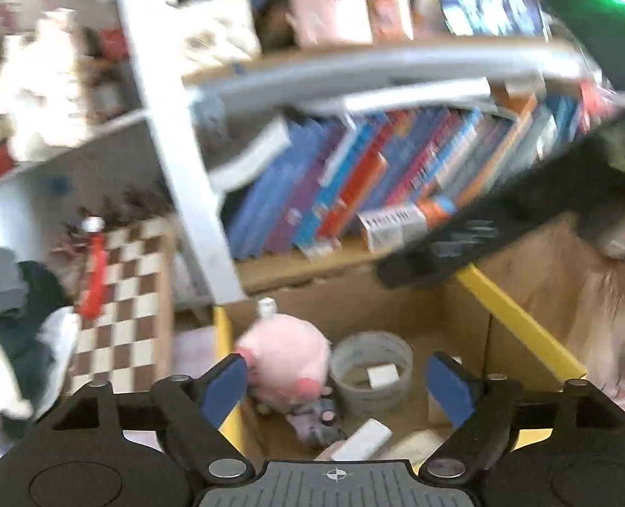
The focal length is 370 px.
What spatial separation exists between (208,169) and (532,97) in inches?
20.38

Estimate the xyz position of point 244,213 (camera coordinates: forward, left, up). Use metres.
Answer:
(0.545, 0.101, 0.059)

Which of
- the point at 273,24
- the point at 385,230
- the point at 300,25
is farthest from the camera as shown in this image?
the point at 385,230

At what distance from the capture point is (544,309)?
29.4 centimetres

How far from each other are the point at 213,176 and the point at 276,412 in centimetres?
29.7

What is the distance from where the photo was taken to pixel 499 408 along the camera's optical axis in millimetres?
75

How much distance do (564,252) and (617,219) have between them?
0.708 feet

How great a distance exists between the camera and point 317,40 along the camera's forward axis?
1.231 feet

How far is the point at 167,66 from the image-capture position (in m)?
0.36

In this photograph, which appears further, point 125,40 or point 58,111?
point 125,40

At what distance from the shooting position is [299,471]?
5.8 cm

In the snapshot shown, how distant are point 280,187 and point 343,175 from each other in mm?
93

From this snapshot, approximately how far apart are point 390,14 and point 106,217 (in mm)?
606

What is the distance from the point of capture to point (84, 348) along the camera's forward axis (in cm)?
39.0

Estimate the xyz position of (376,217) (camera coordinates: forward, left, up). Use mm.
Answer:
(534, -93, 53)

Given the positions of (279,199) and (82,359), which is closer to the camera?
(82,359)

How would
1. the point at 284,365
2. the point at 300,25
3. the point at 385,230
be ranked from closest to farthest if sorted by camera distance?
the point at 284,365
the point at 300,25
the point at 385,230

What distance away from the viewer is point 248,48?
0.38 metres

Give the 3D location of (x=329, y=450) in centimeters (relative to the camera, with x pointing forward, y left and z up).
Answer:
(29.0, -1.3, -17.0)

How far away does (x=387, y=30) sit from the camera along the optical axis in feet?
1.28

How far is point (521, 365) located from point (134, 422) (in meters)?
0.28

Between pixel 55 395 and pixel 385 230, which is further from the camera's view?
pixel 385 230

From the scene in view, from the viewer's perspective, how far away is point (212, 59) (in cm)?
37.9
